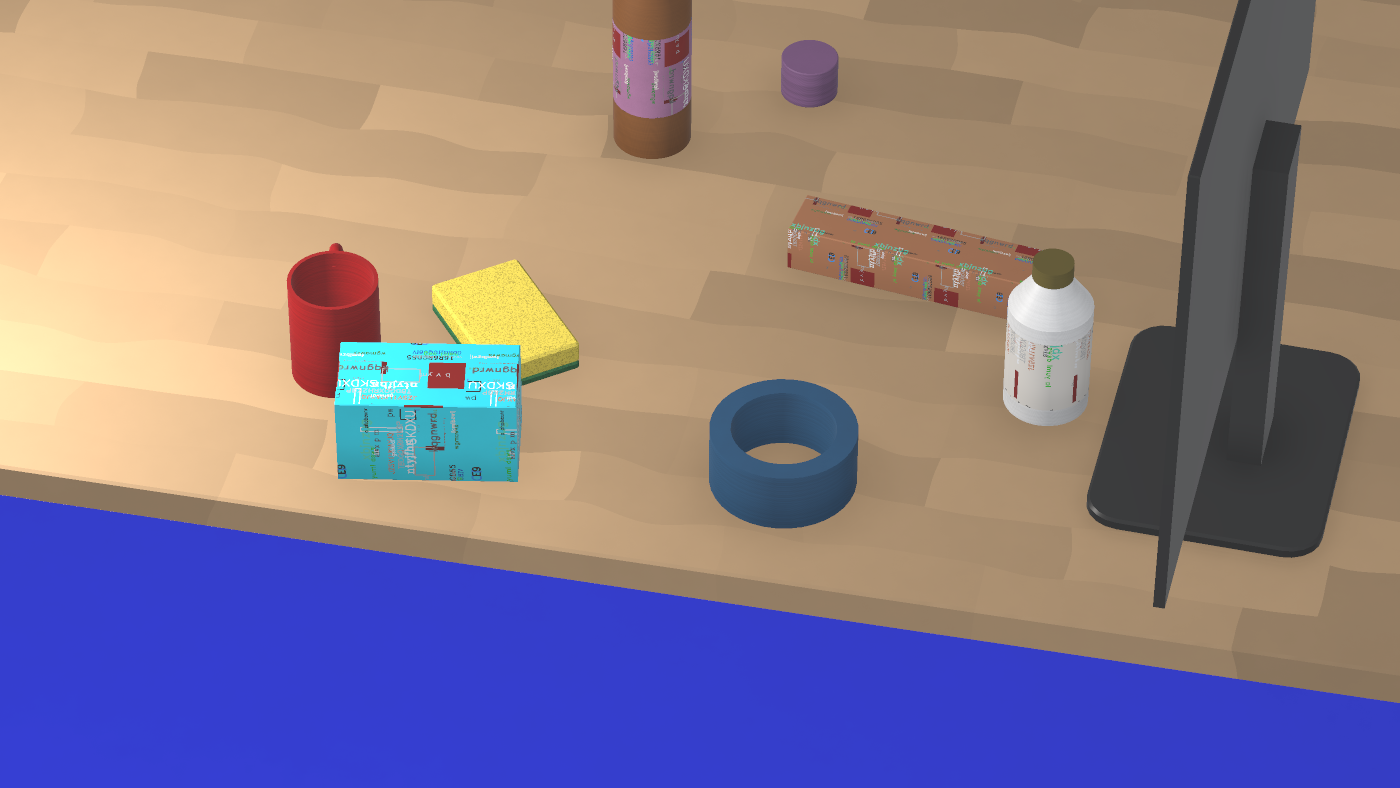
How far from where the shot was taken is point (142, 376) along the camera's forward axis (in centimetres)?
412.3

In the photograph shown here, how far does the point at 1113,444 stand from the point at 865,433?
180 mm

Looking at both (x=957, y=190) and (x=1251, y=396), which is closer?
(x=1251, y=396)

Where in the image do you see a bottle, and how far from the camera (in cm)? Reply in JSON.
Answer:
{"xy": [1048, 343], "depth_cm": 403.5}

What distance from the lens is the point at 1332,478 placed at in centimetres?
403.2

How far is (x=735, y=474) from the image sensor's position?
13.080 ft

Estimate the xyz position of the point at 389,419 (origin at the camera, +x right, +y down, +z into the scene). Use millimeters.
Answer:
(-221, 18, 4001)

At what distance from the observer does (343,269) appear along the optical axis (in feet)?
13.473

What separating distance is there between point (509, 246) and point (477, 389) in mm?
255

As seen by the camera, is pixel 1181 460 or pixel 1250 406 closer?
pixel 1181 460

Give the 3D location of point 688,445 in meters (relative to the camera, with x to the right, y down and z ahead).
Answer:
(-0.008, 0.037, 4.070)

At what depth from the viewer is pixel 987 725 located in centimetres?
512.6

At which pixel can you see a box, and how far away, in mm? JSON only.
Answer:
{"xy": [907, 256], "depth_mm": 4171}

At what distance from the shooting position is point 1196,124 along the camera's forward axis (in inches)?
171.27

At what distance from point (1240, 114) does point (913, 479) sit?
450 mm

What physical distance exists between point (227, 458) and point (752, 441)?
0.378 metres

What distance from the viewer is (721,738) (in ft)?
16.769

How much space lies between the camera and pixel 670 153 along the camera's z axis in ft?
14.159

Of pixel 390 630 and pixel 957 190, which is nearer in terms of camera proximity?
pixel 957 190
